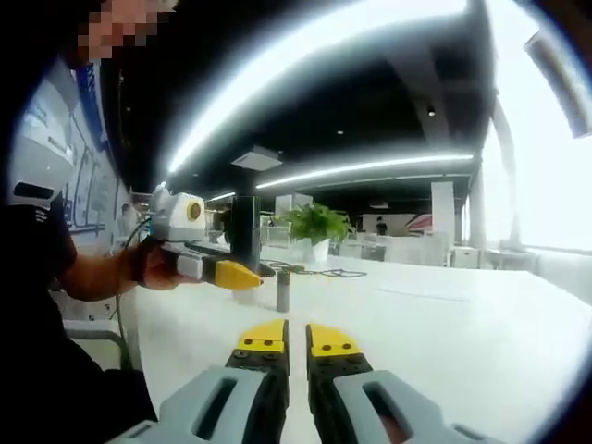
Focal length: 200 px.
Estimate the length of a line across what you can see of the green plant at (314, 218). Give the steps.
Physical size: about 20.6 cm
Edge pixels: (313, 204), (317, 242)
Size in the image = sqrt((317 - 313)^2 + (242 - 204)^2) = 38 px
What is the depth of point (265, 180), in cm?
509.1
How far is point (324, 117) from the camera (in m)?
2.706
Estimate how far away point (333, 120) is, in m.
2.792
